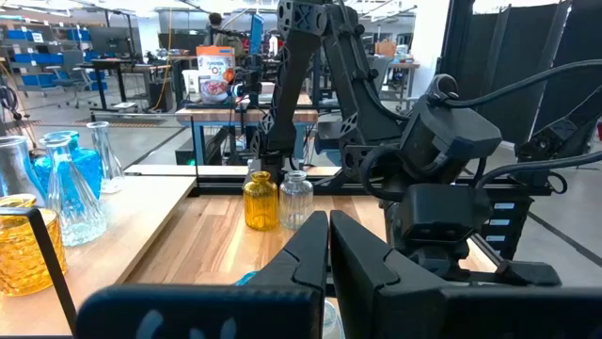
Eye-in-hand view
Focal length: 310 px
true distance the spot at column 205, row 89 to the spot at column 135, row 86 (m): 4.00
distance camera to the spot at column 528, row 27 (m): 3.28
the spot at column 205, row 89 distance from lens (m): 1.77
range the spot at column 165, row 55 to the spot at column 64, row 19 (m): 1.50
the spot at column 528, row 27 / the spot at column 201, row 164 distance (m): 3.72
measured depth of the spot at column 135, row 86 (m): 4.98
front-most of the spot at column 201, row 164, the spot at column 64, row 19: spot at column 201, row 164
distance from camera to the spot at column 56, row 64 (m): 4.59
